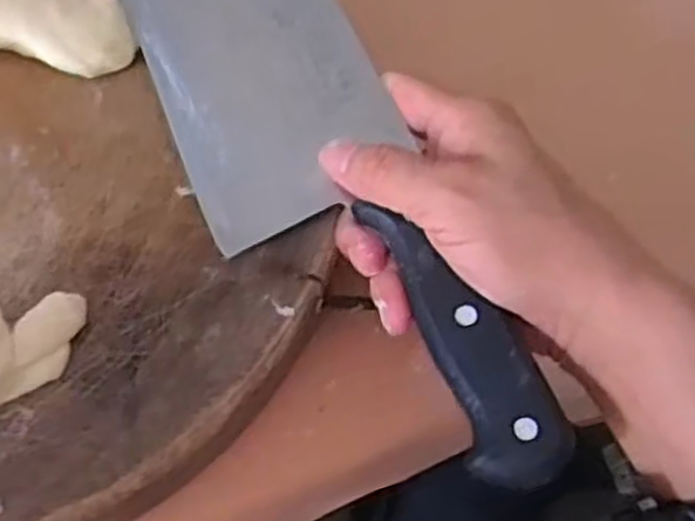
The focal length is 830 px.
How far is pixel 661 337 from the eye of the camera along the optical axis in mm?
267

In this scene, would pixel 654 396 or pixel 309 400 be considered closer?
pixel 654 396

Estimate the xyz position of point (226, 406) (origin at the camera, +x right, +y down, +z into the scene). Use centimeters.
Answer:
(-4.2, 5.0, 28.0)

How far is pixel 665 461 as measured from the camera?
0.923 ft

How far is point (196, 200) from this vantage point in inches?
12.56

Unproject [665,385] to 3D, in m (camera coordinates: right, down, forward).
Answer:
(0.097, 0.039, 0.271)

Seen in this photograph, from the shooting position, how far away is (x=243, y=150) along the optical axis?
31.8cm

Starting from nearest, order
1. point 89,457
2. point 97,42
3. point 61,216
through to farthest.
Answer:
1. point 89,457
2. point 61,216
3. point 97,42

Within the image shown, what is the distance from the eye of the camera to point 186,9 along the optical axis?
1.148 feet

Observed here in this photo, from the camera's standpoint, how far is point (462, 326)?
28.1 cm

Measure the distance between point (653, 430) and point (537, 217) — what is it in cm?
8.0

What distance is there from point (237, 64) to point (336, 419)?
0.482ft

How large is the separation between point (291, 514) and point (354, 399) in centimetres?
6.5

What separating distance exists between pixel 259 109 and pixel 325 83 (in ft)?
0.088

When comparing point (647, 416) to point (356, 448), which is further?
point (356, 448)

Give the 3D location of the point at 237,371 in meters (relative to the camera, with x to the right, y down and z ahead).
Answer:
(-0.038, 0.039, 0.285)

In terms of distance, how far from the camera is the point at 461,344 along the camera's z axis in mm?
279

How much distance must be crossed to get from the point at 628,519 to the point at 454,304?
0.086 m

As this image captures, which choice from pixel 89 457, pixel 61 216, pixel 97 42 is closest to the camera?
pixel 89 457

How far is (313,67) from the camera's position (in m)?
0.327

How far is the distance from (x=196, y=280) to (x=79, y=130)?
8.5 cm

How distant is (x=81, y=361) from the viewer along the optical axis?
0.923 ft
